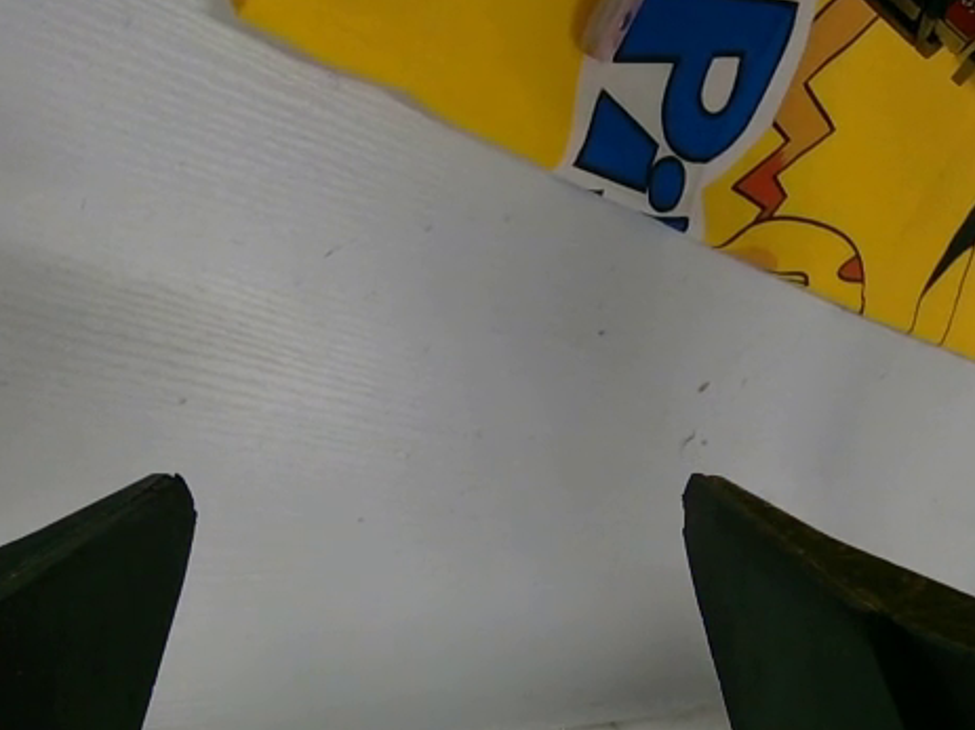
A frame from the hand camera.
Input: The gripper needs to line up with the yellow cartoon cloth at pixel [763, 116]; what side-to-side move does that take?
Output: 0.105 metres right
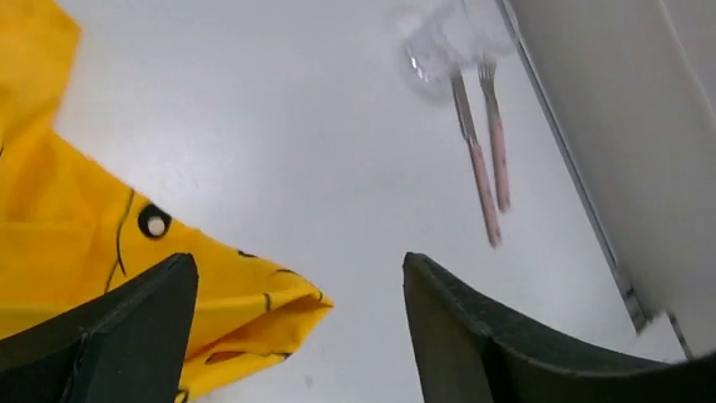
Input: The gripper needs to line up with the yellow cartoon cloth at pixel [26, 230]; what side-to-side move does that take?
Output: 0.163 metres left
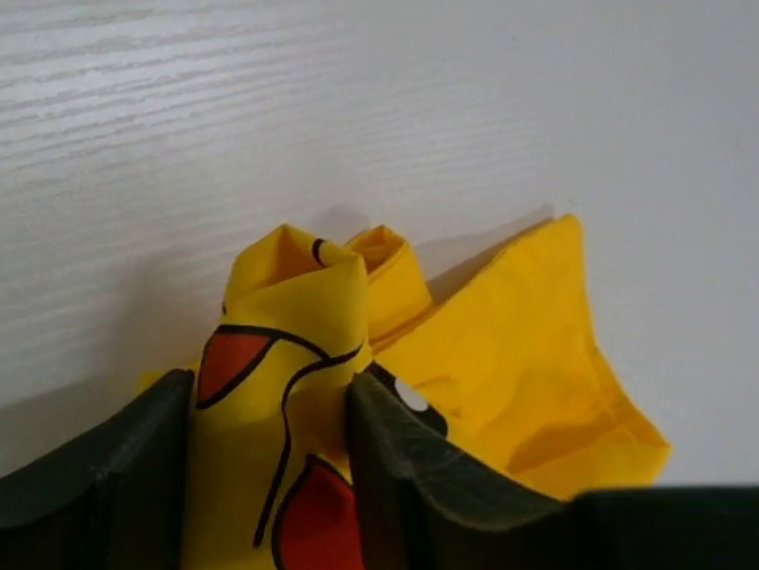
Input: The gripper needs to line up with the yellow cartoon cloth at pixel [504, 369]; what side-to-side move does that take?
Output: 0.079 metres right
